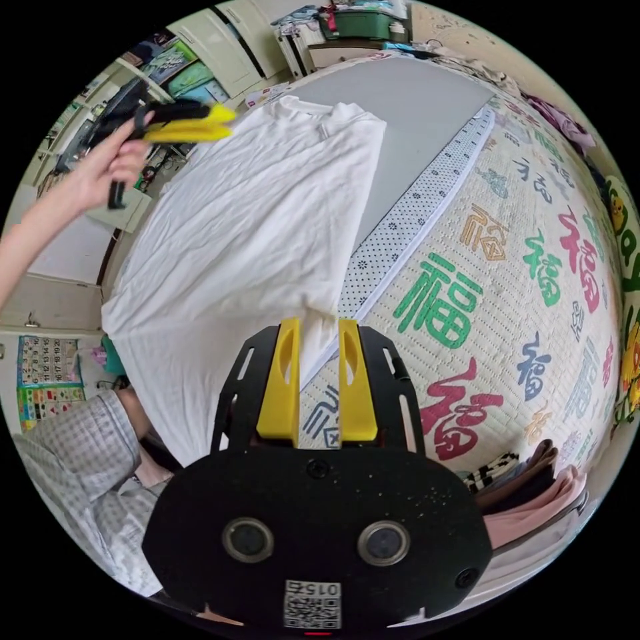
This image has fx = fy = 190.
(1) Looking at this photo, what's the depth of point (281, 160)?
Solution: 206 millimetres
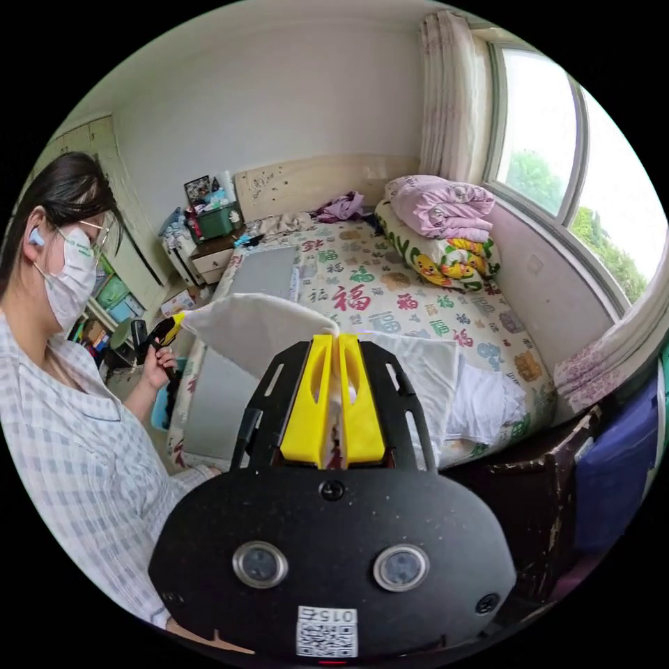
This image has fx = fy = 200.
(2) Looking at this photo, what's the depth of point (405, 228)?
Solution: 1335 millimetres
